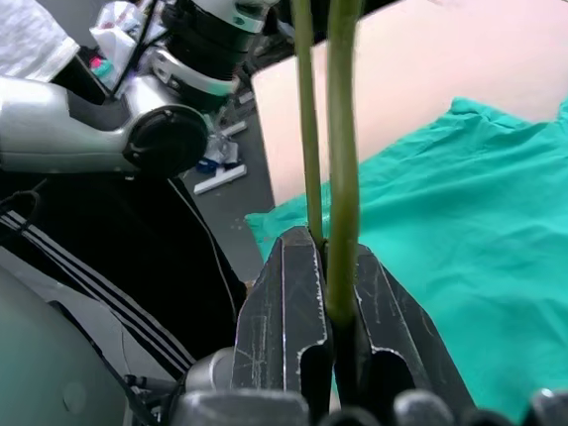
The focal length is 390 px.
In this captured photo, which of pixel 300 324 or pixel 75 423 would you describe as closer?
pixel 300 324

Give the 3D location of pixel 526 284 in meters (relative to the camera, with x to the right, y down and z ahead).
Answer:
(0.155, 0.046, 0.245)

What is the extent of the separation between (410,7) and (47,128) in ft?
1.780

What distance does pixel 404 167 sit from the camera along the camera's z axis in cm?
37.2

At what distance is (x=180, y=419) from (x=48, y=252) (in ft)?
2.257

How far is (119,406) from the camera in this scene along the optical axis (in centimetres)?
28.3

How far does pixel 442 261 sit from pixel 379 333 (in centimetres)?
24.8

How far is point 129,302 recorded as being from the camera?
2.427 feet

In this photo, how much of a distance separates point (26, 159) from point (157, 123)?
99mm

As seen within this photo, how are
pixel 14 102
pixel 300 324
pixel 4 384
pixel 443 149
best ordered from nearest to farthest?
pixel 300 324 → pixel 4 384 → pixel 14 102 → pixel 443 149

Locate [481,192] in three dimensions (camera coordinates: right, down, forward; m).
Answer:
(0.159, -0.016, 0.313)

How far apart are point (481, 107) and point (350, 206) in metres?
0.368

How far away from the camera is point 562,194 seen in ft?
0.917

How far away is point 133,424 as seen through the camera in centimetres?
29.4

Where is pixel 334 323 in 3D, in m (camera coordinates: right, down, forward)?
(0.009, 0.019, 0.066)

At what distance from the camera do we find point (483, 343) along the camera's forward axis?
0.233 metres

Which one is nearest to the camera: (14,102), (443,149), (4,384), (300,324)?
(300,324)

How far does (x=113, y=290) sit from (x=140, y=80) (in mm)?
519

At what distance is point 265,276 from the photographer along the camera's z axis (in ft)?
0.238

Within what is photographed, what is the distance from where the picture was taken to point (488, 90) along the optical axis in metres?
0.395

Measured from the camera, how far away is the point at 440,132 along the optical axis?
0.375m

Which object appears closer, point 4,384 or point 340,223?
point 340,223
